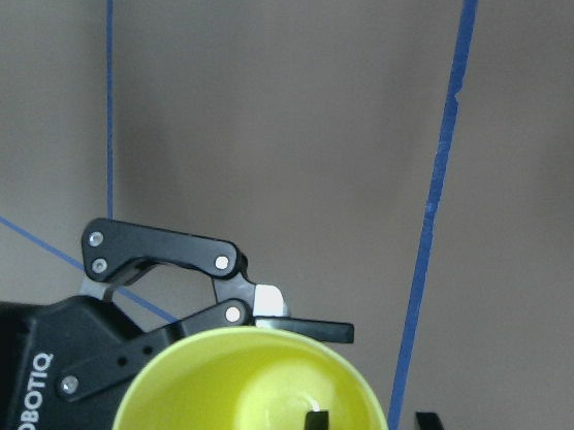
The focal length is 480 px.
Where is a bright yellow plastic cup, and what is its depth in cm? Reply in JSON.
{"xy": [234, 377], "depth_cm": 17.2}
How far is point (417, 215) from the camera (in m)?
0.354
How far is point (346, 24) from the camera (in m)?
0.361
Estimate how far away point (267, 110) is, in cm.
41.7
